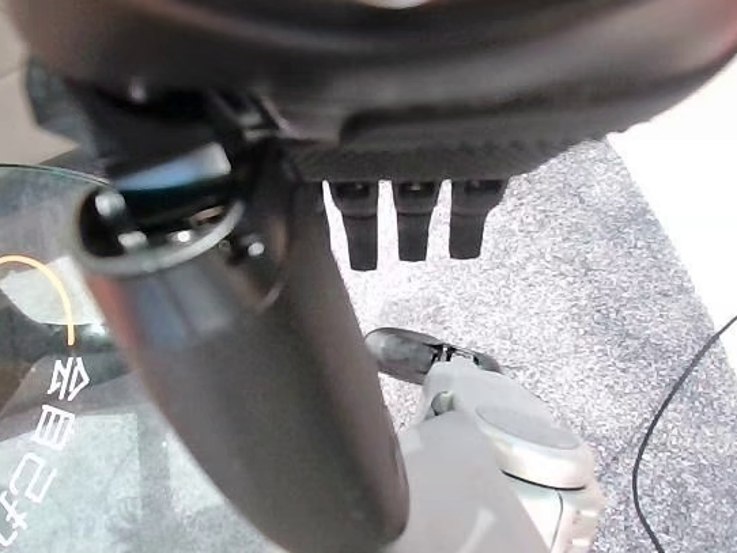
- Could you estimate how far point <273, 204> is from the camera?
- 64 millimeters
- Between point <516, 431> and point <528, 185>, how much farther out is the latter?
- 330 millimeters
- Point <653, 303>: how much farther than point <494, 550>?
- 407 millimeters
